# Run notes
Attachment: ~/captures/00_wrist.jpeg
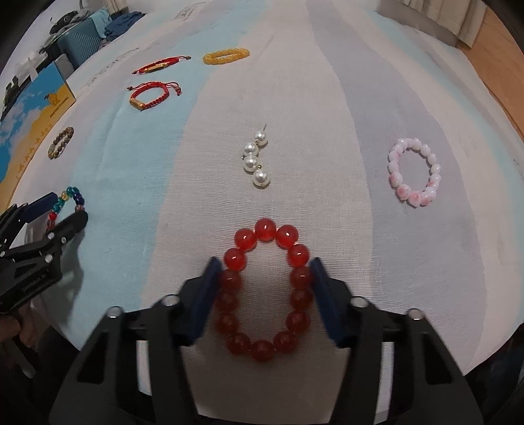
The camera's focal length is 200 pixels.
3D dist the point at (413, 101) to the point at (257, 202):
27.4 centimeters
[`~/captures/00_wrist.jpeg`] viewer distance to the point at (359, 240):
12.2 centimeters
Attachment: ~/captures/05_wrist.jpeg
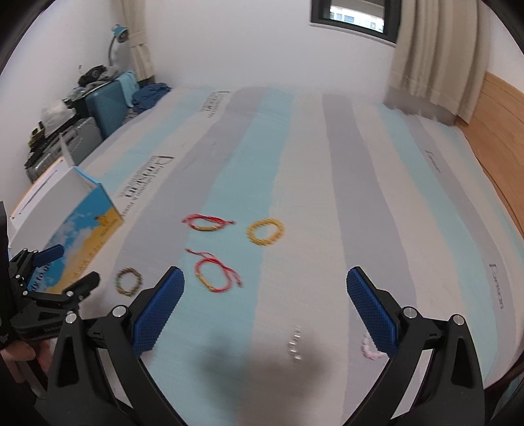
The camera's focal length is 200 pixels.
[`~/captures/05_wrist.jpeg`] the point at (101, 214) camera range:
31.4 centimeters
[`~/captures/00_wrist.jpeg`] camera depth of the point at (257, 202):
13.1 centimeters
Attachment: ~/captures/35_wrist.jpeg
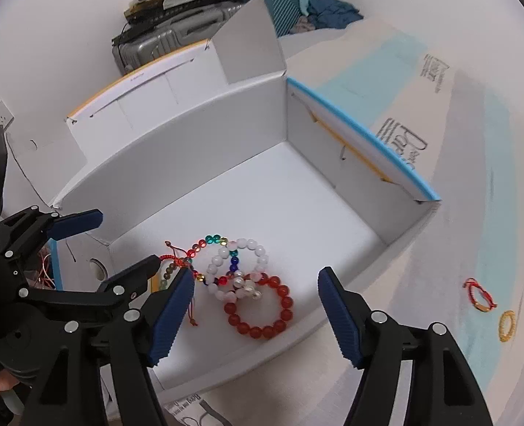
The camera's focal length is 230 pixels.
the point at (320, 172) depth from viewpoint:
30.7 centimeters
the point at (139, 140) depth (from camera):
20.8 centimeters
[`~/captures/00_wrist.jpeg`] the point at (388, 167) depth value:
14.5 centimeters
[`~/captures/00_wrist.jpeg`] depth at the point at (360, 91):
19.0 centimeters
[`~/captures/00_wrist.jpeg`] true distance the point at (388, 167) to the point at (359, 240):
7.4 centimeters
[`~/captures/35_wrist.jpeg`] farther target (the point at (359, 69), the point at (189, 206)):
the point at (359, 69)
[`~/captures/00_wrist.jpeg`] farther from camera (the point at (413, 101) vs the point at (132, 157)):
the point at (413, 101)
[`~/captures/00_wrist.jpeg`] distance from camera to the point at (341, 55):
25.0 centimeters
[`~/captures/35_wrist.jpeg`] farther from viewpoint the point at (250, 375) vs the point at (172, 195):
the point at (172, 195)
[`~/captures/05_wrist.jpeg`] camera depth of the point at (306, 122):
72.5 centimeters
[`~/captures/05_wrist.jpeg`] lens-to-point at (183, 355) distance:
22.7 centimeters
